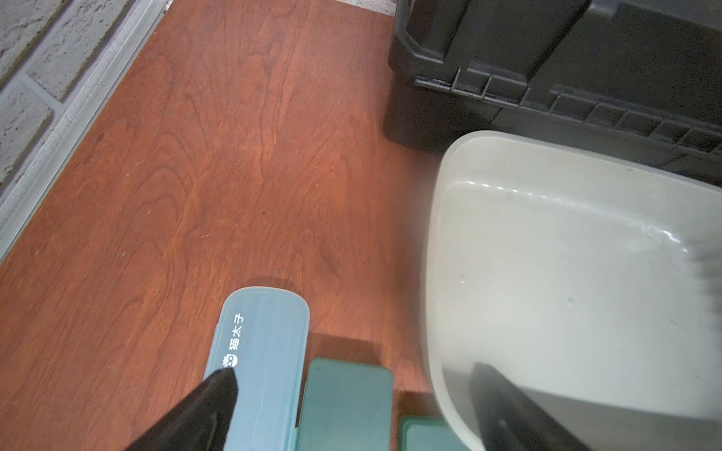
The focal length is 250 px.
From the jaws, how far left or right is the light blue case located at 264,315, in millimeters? 77 left
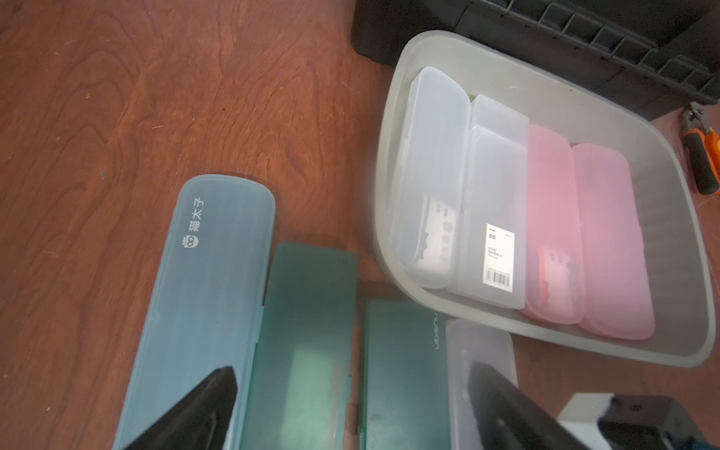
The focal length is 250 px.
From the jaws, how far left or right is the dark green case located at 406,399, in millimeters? 39 right
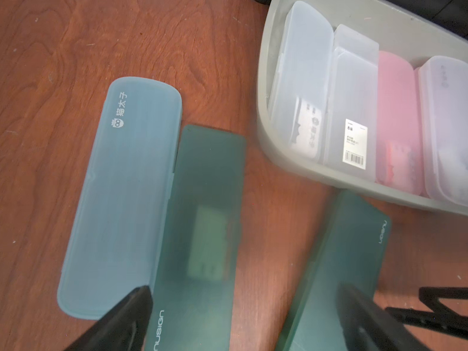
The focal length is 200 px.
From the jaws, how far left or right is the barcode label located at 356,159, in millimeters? 132 right
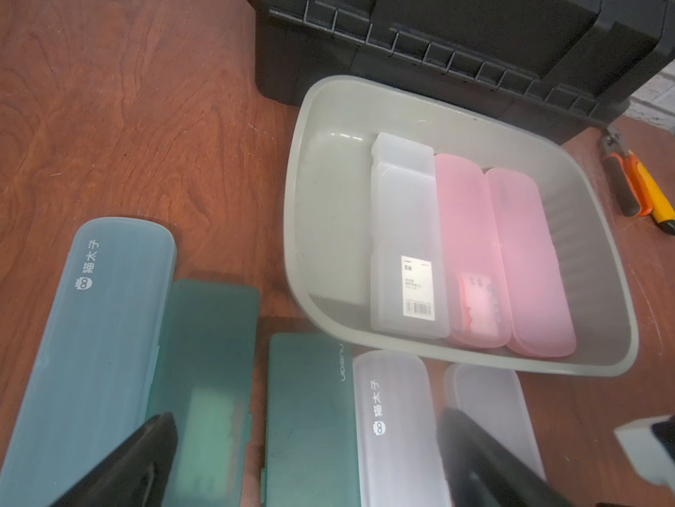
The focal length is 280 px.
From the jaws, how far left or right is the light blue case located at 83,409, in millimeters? 152 left
